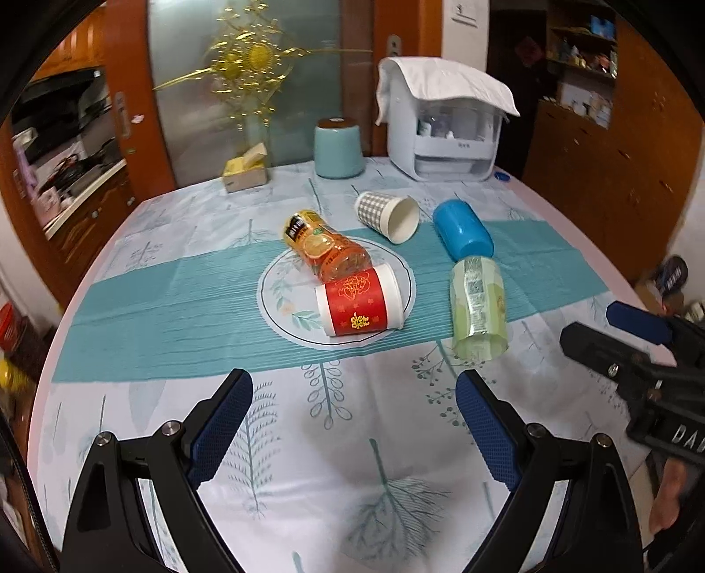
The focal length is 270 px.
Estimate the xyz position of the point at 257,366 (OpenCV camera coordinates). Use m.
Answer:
(-0.096, 0.070, 0.262)

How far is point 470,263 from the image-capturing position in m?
0.279

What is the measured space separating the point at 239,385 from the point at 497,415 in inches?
3.79

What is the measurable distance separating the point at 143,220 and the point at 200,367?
0.507 m

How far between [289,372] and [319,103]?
27.42 inches

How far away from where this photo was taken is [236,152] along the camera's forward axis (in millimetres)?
635

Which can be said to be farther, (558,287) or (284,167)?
(284,167)

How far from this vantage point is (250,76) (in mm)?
479

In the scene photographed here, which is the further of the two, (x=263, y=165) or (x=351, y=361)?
(x=263, y=165)

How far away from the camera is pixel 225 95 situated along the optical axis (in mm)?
509

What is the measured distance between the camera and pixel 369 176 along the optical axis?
1.938 ft

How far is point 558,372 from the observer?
0.800 feet

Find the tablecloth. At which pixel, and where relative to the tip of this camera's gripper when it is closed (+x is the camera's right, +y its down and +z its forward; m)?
[309, 463], offset (-0.035, 0.104, 0.068)

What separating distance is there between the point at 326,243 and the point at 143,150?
698 mm

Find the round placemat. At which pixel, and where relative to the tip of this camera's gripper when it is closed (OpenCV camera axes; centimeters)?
(282,304), offset (-8.2, -2.8, 19.0)

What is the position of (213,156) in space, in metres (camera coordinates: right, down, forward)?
(-0.390, -0.406, 0.619)

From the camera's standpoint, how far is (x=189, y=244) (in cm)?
41.8

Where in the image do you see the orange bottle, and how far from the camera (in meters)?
(324,247), 0.303 meters

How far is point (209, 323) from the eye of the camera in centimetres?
29.9

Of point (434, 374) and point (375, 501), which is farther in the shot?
point (434, 374)

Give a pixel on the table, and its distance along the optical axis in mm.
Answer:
[543, 253], 399 mm
